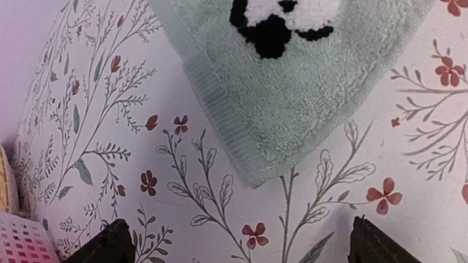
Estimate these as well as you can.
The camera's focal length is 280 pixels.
- offset from gripper axis to the pale mint green towel at column 272, row 109: 0.6 inches right / 1.0 inches up.
- the white plastic lattice basket at column 28, row 259 left or right of hand: Left.
- axial distance tip to the pale mint green towel at column 272, row 109: 2.1 inches.
- camera-to-white plastic lattice basket at column 28, row 259 distance: 6.7 inches.
